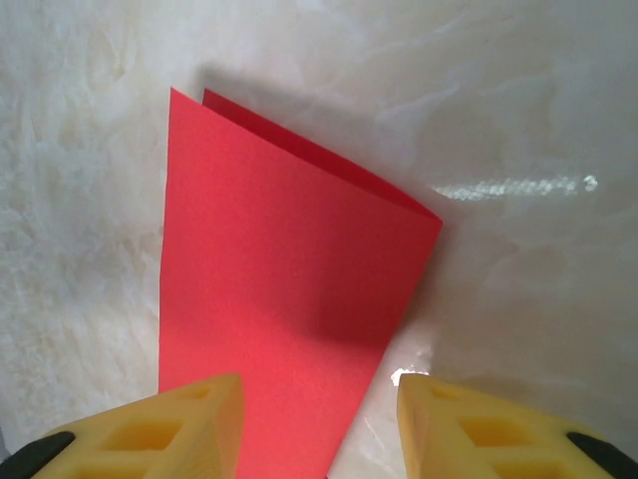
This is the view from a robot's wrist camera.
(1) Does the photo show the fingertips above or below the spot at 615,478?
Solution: above
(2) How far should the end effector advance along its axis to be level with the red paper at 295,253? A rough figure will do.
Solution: 3 cm
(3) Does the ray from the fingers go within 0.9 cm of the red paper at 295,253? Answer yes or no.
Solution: no
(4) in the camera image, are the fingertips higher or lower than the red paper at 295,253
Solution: lower
